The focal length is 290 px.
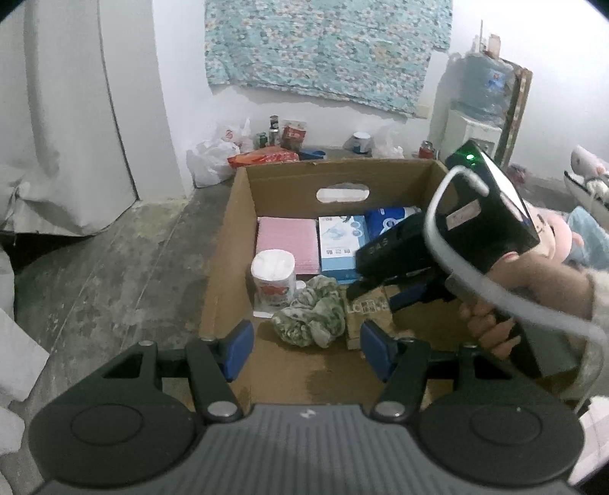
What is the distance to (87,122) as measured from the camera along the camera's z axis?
2.506 feet

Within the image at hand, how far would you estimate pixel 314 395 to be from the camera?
25.6 centimetres

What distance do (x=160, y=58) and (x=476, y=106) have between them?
1.501 metres

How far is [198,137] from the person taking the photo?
4.097 feet

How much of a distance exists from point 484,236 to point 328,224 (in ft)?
0.892

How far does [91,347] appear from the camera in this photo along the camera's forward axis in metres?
0.662

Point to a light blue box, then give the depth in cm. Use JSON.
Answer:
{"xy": [341, 244], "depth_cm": 38.2}

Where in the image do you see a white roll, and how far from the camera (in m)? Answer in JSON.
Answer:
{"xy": [273, 276], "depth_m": 0.290}

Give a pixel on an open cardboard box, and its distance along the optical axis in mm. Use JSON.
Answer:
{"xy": [228, 244], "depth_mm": 274}

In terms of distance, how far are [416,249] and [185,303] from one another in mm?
788

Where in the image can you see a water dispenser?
(476,114)

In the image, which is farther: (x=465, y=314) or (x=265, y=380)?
(x=265, y=380)

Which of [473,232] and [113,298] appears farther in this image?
[113,298]

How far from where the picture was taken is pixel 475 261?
0.167 m

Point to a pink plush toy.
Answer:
(560, 236)

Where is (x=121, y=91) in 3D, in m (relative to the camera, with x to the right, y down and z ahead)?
(-0.745, -0.658, 0.814)

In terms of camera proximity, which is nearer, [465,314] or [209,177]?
[465,314]

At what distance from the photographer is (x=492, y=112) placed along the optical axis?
44.79 inches

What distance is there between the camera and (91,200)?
932 millimetres

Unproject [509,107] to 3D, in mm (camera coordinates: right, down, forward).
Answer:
(1138, -837, 1132)

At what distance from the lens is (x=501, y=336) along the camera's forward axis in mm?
159

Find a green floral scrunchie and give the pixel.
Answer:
[314,314]

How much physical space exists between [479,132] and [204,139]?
1.454 meters
